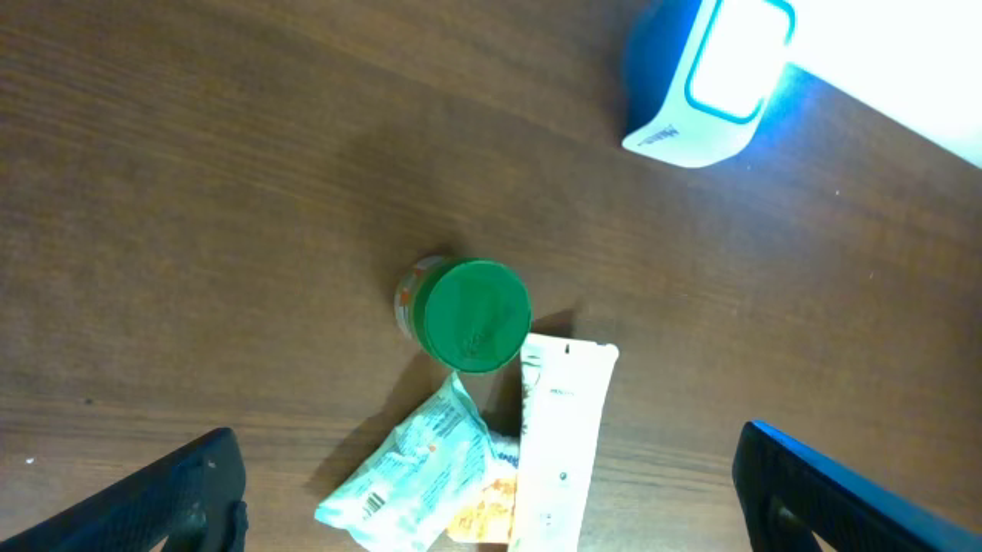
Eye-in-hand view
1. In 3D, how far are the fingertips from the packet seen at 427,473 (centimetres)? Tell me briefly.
About 25.9 centimeters from the packet seen at 427,473.
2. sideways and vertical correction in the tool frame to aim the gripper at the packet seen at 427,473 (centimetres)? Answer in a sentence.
The sideways and vertical offset from the gripper's axis to the packet seen at 427,473 is 4.3 centimeters to the left and 19.1 centimeters down.
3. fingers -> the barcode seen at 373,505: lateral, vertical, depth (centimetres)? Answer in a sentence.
It's 7.8 centimeters to the left, 20.8 centimeters down and 15.7 centimeters forward.
